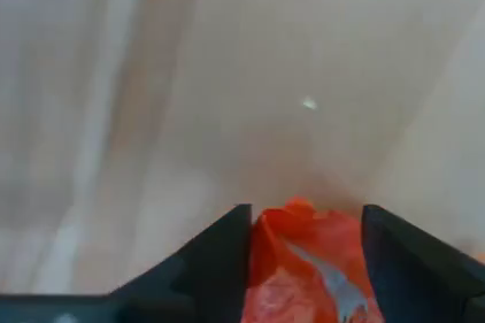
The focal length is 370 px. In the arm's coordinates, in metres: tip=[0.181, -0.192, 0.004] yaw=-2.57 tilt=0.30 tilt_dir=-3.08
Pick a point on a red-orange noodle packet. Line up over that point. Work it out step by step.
Red-orange noodle packet: at (303, 282)
Spot straight below the gripper: (312, 223)
Error right in the image ≈ -0.006 m
Error up in the image ≈ -0.011 m
Image right, in the arm's axes = (cos(yaw), sin(yaw)) = (cos(-2.57), sin(-2.57)) = (-0.841, -0.541)
Image up, in the arm's axes = (-sin(yaw), cos(yaw)) = (0.541, -0.841)
Move = error right × image right + error up × image up = -0.006 × (-0.841, -0.541) + (-0.011) × (0.541, -0.841) = (-0.001, 0.012) m
New position = tip + move = (0.181, -0.192) + (-0.001, 0.012) = (0.180, -0.180) m
Distance to move = √((-0.001)² + 0.012²) = 0.012 m
Lined up before the move (within 0.02 m)? 0.012 < 0.02, so yes
